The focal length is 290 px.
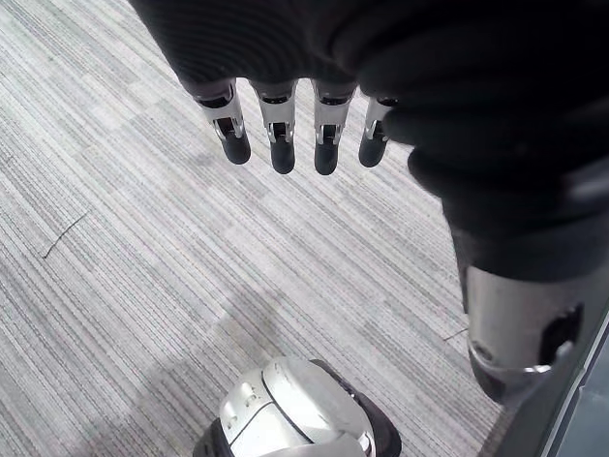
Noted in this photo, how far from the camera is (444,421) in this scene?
45.6 cm

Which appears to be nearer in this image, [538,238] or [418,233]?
[538,238]

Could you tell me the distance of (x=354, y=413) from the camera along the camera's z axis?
0.829 ft

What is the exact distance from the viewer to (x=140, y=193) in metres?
0.578

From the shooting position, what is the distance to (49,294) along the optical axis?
49.2 cm

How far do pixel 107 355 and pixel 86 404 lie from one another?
0.225 ft

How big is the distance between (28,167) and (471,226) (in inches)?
30.42

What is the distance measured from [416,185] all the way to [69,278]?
0.677 m

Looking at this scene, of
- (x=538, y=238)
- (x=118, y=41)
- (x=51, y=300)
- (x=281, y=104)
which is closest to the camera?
(x=538, y=238)

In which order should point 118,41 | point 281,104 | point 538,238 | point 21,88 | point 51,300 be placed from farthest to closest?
1. point 118,41
2. point 21,88
3. point 51,300
4. point 281,104
5. point 538,238

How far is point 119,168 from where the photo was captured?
23.45 inches

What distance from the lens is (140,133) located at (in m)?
0.634

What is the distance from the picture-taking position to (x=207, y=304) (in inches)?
19.86

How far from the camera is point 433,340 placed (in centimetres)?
50.4

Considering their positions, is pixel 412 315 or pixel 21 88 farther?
pixel 21 88

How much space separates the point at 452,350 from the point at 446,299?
3.51 inches

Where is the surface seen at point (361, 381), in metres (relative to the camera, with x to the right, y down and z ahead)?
(0.094, 0.252, 0.471)

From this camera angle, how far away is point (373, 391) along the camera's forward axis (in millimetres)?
467

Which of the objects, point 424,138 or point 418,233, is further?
point 418,233

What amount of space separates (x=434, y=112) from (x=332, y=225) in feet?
1.717

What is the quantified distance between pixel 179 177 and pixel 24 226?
0.272 m

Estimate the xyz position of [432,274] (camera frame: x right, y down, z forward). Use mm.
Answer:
(246, 89, 553)

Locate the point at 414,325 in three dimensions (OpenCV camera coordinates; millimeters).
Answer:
(198, 174, 512)
